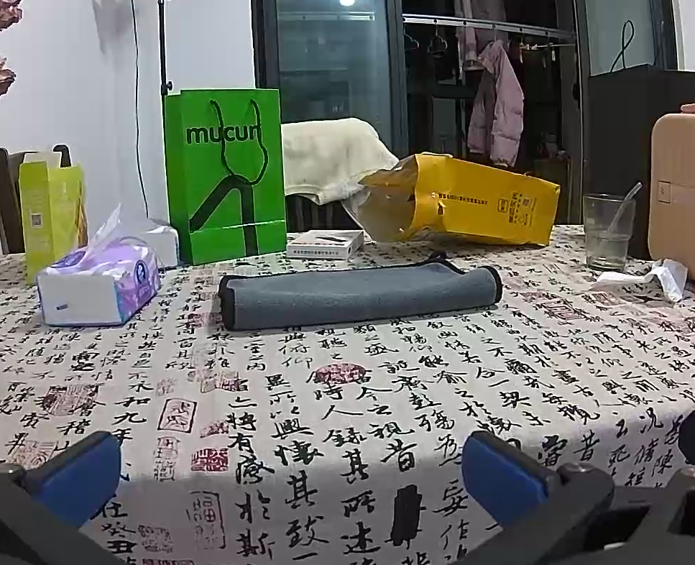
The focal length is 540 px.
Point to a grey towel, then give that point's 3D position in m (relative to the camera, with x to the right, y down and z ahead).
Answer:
(357, 296), at (0.010, 0.014, 0.533)

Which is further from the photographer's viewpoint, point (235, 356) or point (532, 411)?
point (235, 356)

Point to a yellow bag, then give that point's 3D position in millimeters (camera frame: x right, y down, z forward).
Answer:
[468, 203], at (188, -122, 807)

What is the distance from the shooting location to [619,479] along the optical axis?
33.7cm

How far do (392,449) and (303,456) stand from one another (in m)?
0.05

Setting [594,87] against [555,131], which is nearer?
[594,87]

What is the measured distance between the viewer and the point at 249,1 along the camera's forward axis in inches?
81.95

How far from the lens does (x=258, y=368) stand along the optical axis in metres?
0.43

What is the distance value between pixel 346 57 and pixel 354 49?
0.06 m

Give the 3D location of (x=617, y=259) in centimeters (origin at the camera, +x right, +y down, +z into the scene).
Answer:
(40.5, -3.8, 73.3)

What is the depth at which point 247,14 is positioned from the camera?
209.2 centimetres

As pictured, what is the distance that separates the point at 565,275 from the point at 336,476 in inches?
20.69

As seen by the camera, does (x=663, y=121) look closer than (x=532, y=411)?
No

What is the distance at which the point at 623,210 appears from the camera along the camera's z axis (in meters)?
0.70

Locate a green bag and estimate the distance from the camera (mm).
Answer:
[224, 174], 808 mm

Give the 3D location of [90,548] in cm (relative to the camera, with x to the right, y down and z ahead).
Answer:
(-3.6, 3.8, 6.3)

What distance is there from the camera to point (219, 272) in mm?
750

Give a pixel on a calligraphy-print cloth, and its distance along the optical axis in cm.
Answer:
(368, 400), 37.1 cm

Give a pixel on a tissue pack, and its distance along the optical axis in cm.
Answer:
(98,289), 50.9 cm

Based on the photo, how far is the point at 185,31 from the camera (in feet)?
6.68

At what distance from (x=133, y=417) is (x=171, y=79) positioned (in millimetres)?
2045

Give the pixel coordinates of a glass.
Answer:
(609, 231)

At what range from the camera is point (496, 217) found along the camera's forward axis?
84.2 centimetres
